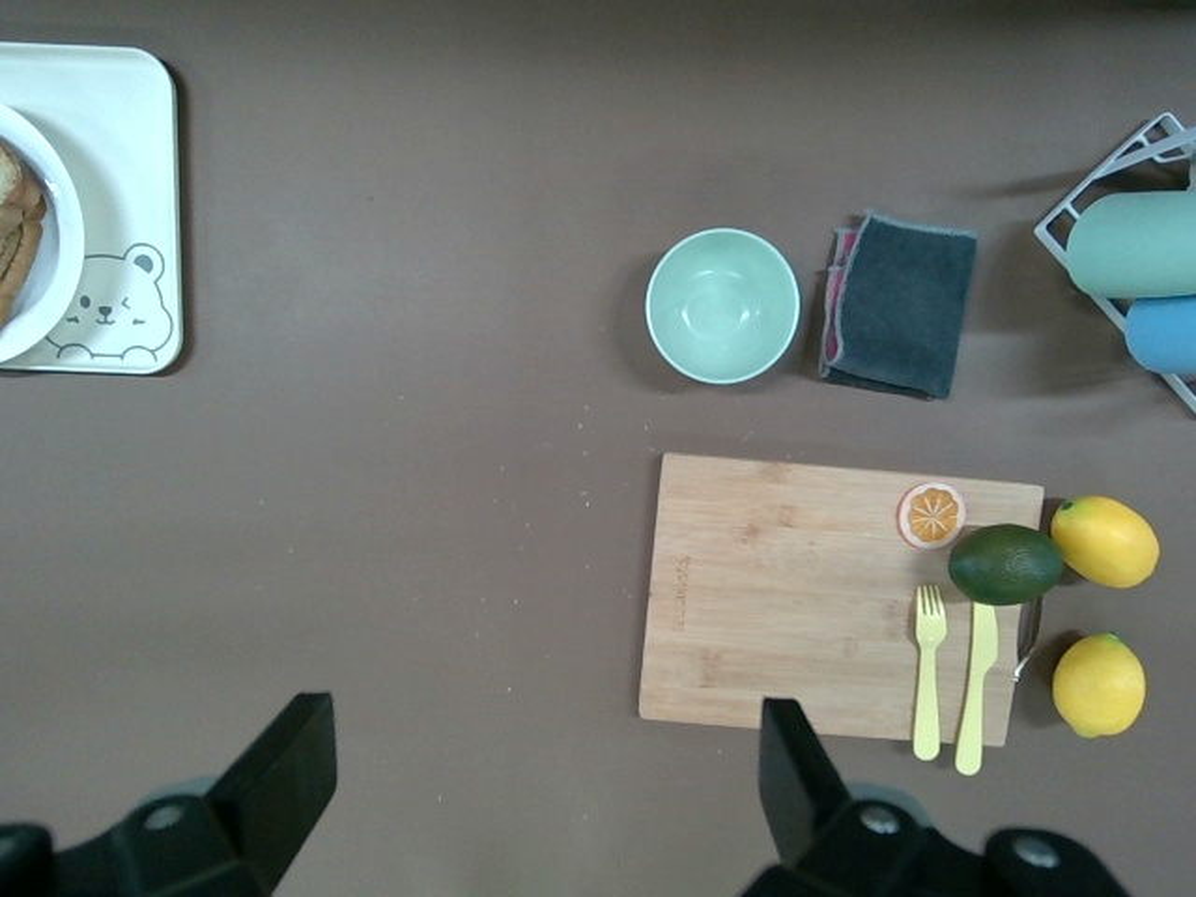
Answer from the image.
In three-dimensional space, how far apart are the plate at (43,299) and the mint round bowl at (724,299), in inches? Around 22.9 inches.
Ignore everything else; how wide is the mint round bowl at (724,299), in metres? I'd estimate 0.119 metres.
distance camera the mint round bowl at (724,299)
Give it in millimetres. The mint round bowl at (724,299) sits about 599 millimetres away.
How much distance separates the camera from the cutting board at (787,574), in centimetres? I'd estimate 62.6 centimetres.
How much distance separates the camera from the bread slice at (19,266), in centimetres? Its depth is about 59.2 centimetres.
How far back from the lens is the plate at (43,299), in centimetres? Approximately 61.6 centimetres.
